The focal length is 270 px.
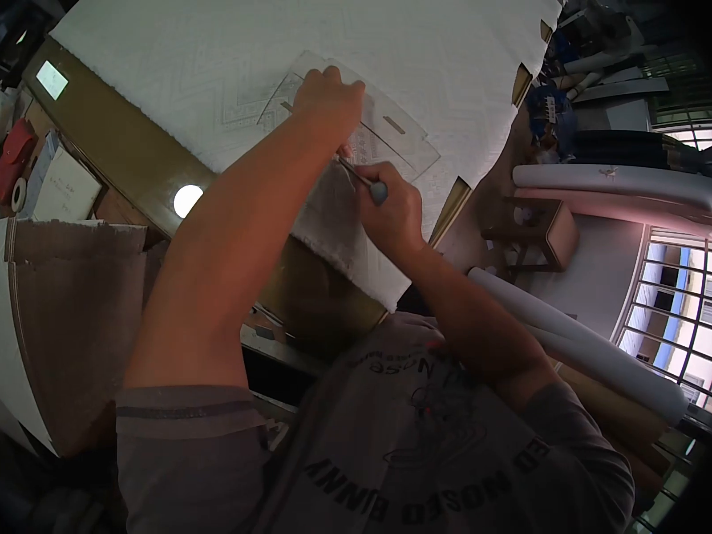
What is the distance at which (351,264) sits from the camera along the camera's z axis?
1.313 ft

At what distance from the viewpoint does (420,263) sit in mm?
316

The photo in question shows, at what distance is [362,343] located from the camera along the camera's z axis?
15.18 inches

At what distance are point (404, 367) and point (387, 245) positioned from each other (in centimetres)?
14.8

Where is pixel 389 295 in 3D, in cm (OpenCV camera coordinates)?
(5.2, 4.5, 42.3)

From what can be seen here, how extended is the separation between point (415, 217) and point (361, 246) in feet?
0.355

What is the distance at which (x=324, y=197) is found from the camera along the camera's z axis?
14.98 inches

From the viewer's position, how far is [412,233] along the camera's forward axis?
1.039ft

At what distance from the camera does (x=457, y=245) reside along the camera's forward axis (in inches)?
56.71

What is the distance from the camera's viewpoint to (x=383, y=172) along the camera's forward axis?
0.303 m

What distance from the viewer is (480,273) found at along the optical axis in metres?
1.461

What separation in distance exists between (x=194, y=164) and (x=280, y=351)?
1.041 feet

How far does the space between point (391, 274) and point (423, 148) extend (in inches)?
8.28

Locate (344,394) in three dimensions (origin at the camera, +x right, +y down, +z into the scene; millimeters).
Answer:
(-10, 132, 260)

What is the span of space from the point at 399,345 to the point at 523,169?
1.693 m

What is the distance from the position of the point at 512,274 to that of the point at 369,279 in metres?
1.531

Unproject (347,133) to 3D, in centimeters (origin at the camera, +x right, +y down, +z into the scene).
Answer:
(-0.8, -14.2, 26.7)

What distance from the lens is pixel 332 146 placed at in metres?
0.245
